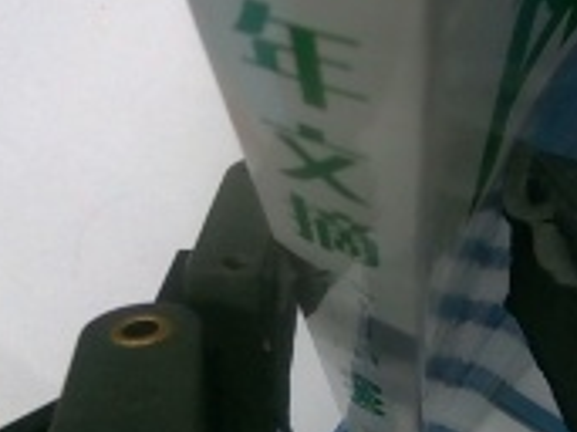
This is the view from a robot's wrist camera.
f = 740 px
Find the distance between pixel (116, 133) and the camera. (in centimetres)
Around 33.3 centimetres.
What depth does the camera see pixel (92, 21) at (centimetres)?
Pixel (92, 21) sits about 36.4 centimetres away.
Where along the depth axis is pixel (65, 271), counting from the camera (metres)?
It's 0.306 metres away.
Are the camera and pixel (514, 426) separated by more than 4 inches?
yes
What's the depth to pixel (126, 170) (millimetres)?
323 millimetres.
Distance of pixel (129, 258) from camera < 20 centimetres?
no
